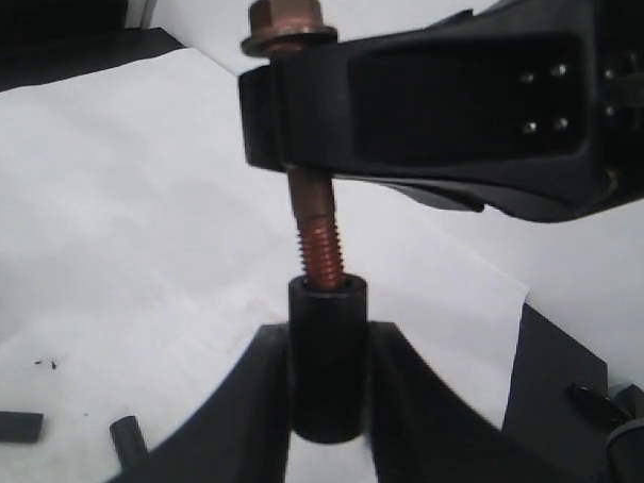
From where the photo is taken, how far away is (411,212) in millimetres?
700

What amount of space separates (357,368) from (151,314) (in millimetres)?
351

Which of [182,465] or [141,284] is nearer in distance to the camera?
[182,465]

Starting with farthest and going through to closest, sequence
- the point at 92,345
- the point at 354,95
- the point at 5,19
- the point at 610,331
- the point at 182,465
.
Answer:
the point at 610,331 → the point at 5,19 → the point at 92,345 → the point at 354,95 → the point at 182,465

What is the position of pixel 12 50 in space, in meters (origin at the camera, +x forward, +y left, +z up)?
(0.561, 0.333, 0.206)

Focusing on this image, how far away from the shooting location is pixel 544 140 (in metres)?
0.093

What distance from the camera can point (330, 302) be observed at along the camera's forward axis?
0.104 meters

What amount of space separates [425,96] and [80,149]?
49.2 centimetres

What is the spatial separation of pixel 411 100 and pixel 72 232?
41.8cm

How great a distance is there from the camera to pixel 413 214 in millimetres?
700

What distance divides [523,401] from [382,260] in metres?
0.204

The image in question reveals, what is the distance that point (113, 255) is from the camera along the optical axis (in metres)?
0.447

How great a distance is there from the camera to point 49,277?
0.408 m

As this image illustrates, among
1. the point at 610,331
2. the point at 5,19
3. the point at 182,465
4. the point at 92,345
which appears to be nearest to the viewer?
the point at 182,465

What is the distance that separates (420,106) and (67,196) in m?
0.446

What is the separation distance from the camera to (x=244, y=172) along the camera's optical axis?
602mm

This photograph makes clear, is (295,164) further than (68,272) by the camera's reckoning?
No

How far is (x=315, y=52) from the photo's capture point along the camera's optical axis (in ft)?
0.299

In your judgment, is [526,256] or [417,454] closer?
[417,454]

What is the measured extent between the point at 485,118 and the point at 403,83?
1.6cm

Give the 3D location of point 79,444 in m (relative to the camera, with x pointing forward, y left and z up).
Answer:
(0.343, 0.154, -0.128)

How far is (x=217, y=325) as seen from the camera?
1.474 ft

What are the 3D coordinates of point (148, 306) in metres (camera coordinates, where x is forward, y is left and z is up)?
(0.430, 0.140, -0.053)
